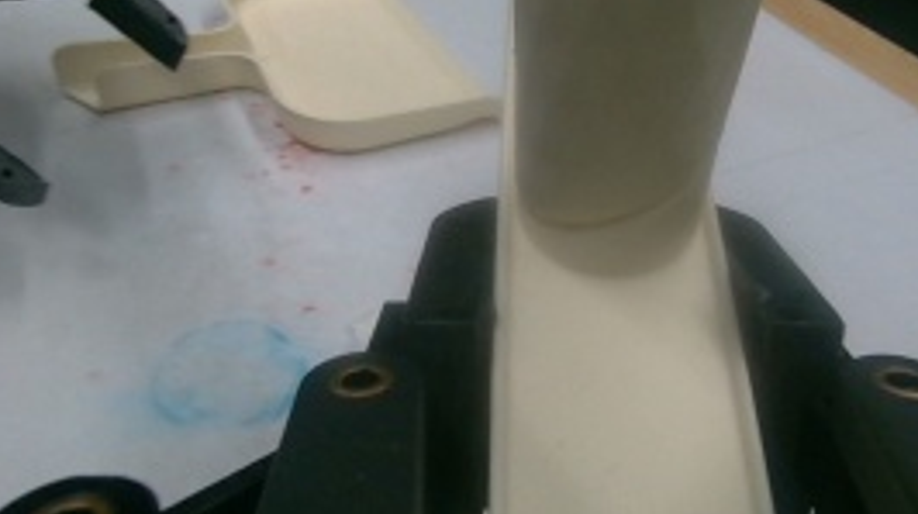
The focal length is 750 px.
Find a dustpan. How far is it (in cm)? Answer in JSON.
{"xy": [319, 43], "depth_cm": 40.8}
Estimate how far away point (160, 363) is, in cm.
24.5
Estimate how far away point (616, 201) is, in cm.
9.2
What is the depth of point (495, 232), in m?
0.097
